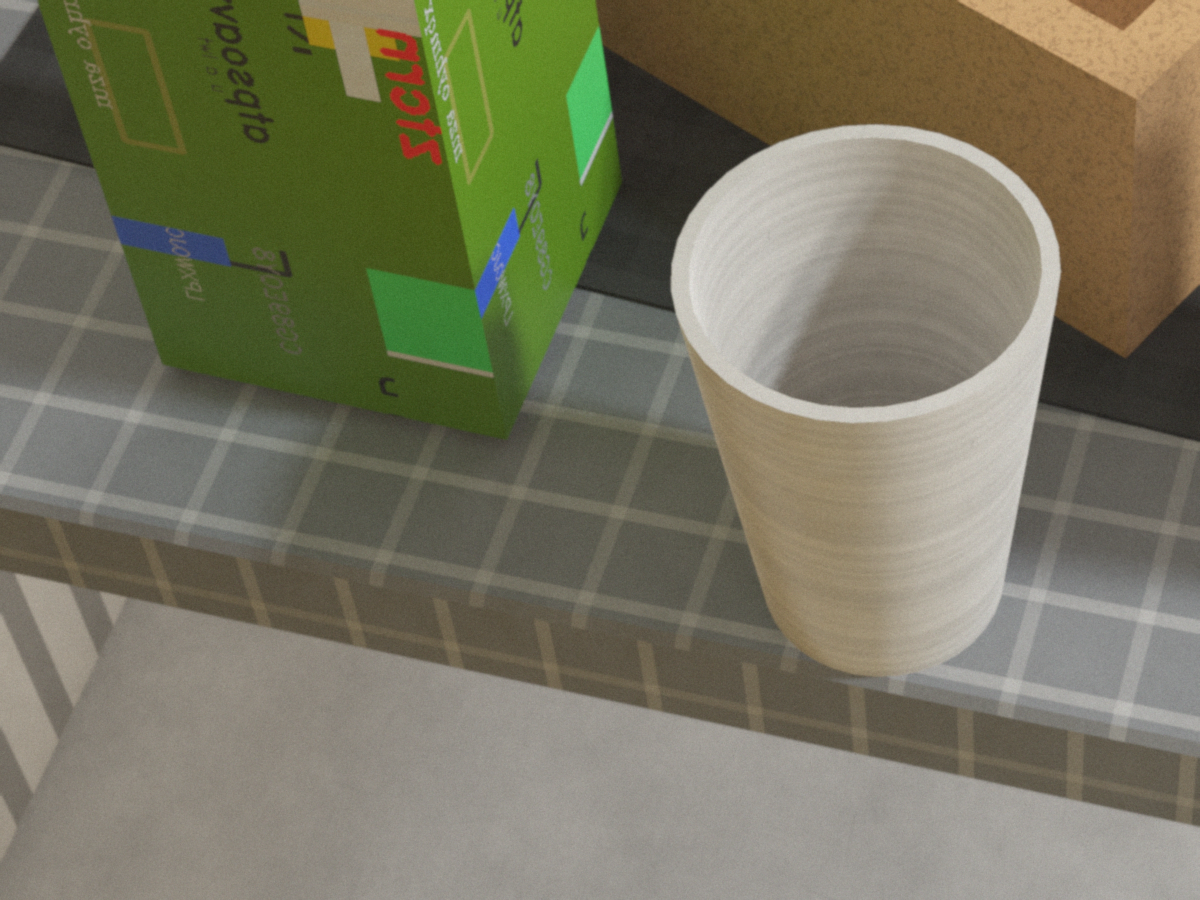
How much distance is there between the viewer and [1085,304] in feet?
2.076

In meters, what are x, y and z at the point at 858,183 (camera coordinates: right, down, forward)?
(0.046, -0.047, 0.565)

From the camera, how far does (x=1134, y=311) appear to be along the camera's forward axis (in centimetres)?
62.6

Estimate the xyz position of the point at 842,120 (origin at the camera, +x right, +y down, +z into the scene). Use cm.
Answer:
(4.9, -6.7, 65.2)

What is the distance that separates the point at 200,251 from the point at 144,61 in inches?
2.10

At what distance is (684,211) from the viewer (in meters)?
0.671

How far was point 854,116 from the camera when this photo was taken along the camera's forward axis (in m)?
0.648

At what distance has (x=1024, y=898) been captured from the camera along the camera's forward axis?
4.816 feet

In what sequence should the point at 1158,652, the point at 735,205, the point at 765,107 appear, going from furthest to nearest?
the point at 765,107
the point at 1158,652
the point at 735,205

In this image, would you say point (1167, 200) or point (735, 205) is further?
point (1167, 200)

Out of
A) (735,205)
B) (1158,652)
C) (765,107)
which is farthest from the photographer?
(765,107)

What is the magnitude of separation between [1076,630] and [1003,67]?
0.349 ft

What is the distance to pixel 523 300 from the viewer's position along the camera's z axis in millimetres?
630

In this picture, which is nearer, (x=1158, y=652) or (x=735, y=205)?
(x=735, y=205)

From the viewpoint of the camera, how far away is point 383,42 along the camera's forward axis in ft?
1.810

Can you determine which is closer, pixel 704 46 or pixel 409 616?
pixel 409 616

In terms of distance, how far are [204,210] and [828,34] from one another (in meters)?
0.129

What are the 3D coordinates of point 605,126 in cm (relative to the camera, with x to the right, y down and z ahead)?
(0.1, -6.6, 65.7)

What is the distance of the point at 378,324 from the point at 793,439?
0.394ft

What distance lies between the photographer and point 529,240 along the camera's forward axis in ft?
2.052

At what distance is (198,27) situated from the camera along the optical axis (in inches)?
22.27

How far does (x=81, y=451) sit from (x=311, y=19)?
13.5cm

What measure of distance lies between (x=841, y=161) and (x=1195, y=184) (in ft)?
0.300
